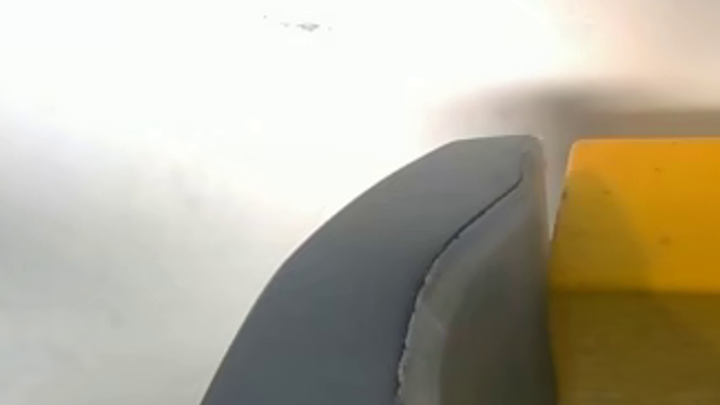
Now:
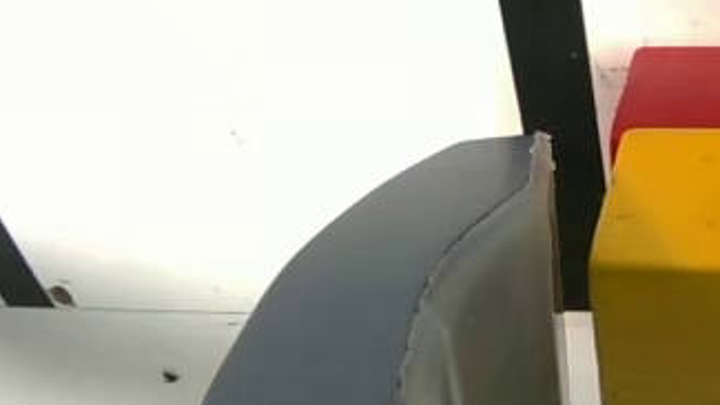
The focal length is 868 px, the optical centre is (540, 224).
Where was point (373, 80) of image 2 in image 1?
out of view
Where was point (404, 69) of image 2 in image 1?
out of view
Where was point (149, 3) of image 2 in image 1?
out of view
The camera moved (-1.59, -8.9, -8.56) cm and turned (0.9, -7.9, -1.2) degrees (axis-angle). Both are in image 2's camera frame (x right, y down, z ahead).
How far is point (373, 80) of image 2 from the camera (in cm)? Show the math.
Same point in image 1: out of view, so can't triangulate
Depth ≈ 20.6 cm
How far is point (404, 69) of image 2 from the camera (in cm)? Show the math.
Same point in image 1: out of view, so can't triangulate
Depth ≈ 20.2 cm
